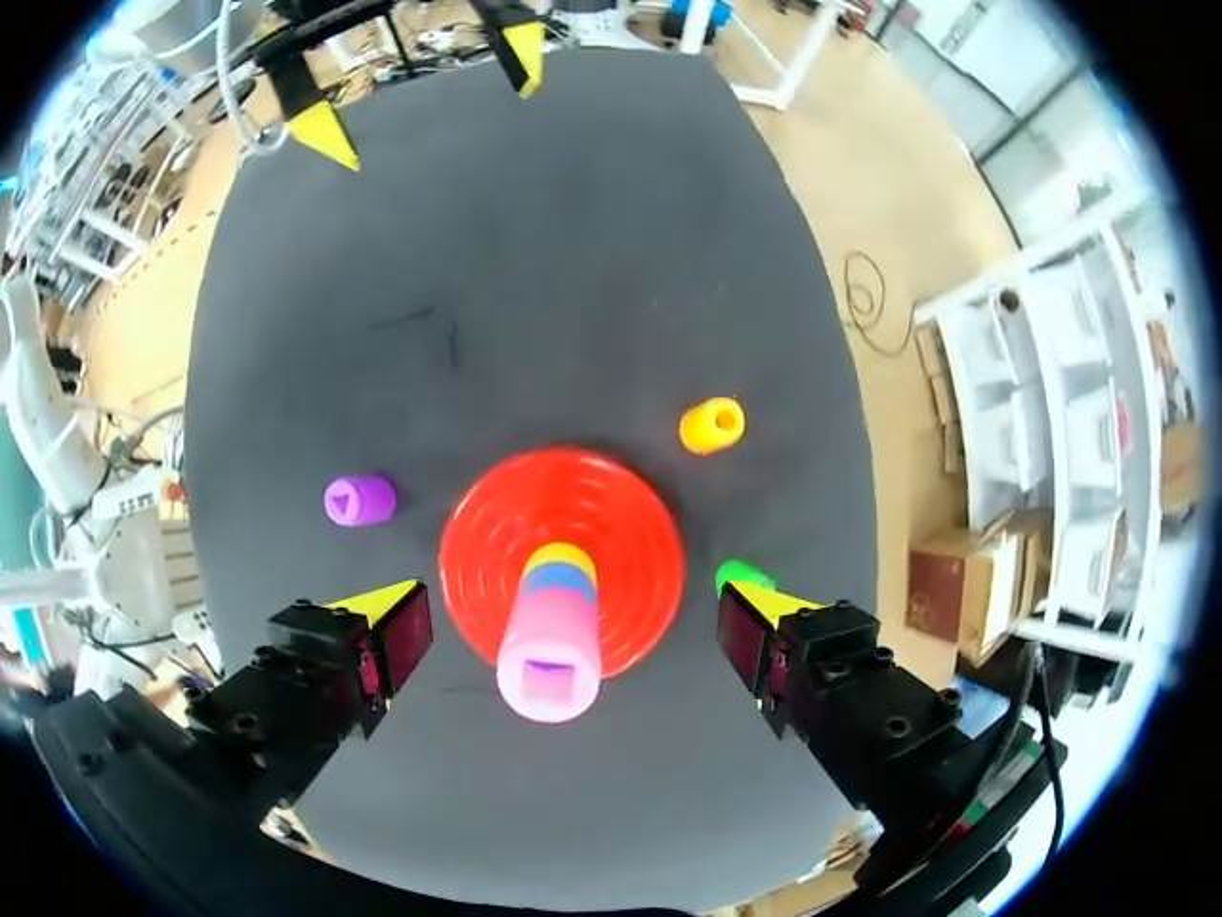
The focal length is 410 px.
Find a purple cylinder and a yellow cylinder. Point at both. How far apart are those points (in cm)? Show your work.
Purple cylinder: pixel (358, 497), depth ~ 23.0 cm
Yellow cylinder: pixel (715, 425), depth ~ 24.1 cm
Difference in the image plane ~ 23.1 cm
Depth difference = 24.1 - 23.0 = 1.1 cm
Straight-line distance = sqrt(difference in the image plane**2 + depth difference**2) = sqrt(23.1**2 + 1.1**2) = 23.1 cm
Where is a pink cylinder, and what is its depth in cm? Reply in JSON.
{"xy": [548, 660], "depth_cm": 12.5}
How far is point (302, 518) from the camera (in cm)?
27.9
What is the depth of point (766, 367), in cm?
29.0
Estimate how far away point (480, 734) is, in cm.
27.0
